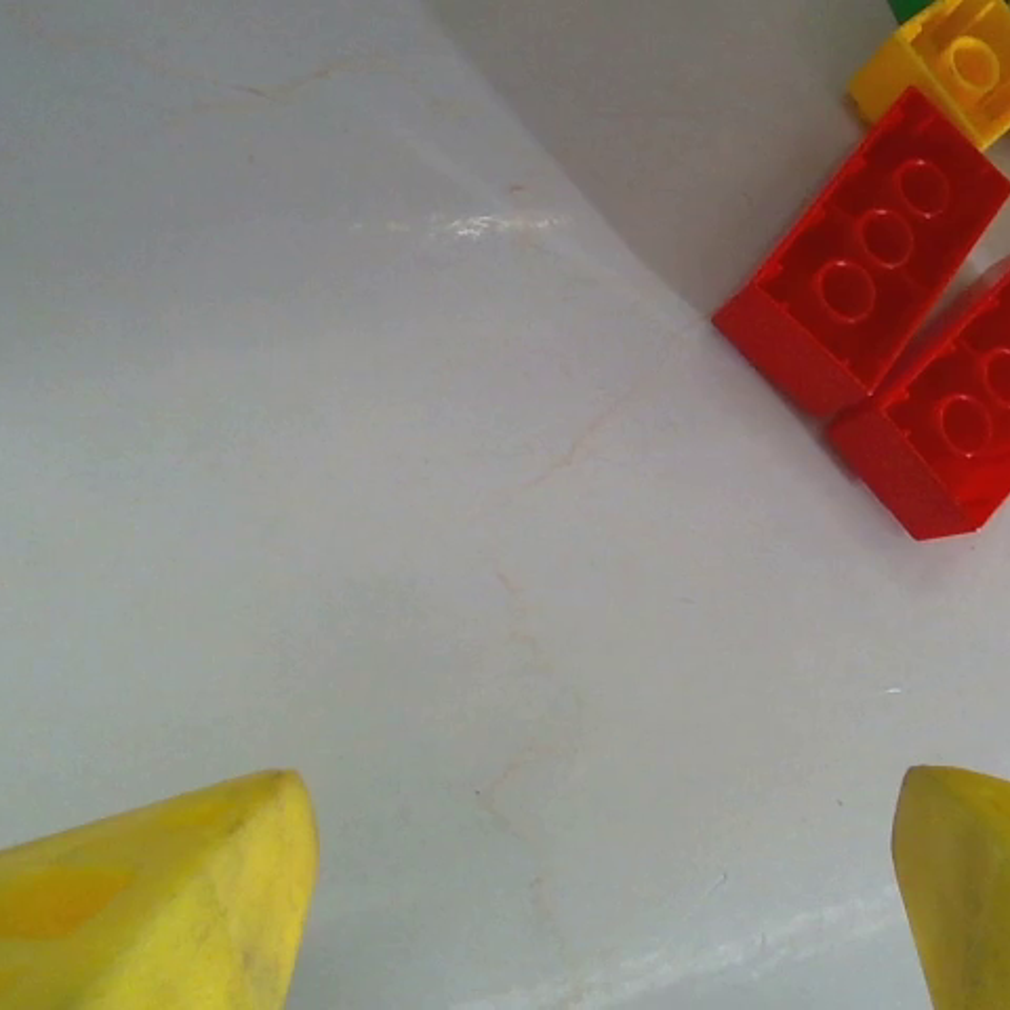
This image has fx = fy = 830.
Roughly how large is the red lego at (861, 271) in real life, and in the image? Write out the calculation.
Physical span ≈ 6.7 cm
Opposite edges: (770, 381), (970, 143)
Span in the image = √((970 − 770)² + (381 − 143)²) = 311 px
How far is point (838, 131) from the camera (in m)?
0.19
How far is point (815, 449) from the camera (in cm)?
17.8
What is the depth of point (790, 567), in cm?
17.2
